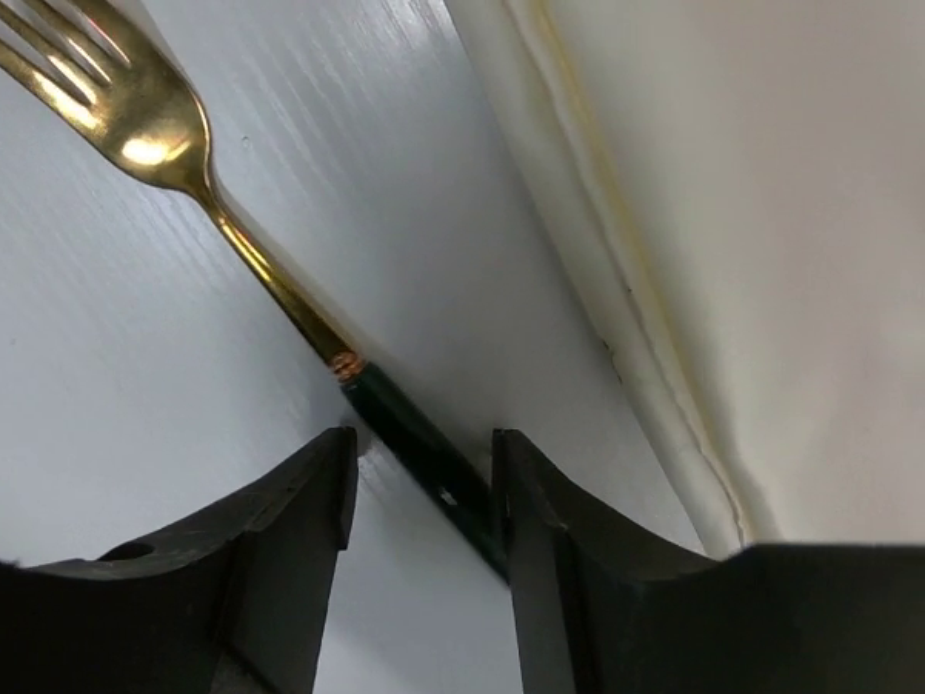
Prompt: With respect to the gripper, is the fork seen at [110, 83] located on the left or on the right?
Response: left

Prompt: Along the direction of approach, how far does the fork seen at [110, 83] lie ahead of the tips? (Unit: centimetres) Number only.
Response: 3.5

